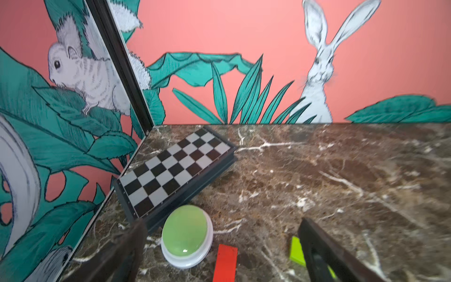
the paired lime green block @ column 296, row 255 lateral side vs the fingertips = right
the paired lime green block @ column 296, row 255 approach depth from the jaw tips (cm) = 7.3
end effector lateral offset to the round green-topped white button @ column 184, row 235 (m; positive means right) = -0.059
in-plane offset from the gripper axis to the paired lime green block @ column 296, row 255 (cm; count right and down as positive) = [11.2, 16.6]
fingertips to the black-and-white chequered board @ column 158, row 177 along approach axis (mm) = 191
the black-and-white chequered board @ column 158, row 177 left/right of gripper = left
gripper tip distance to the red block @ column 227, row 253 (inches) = 7.3
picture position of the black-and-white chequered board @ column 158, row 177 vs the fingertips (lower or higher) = higher
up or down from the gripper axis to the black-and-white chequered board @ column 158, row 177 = down
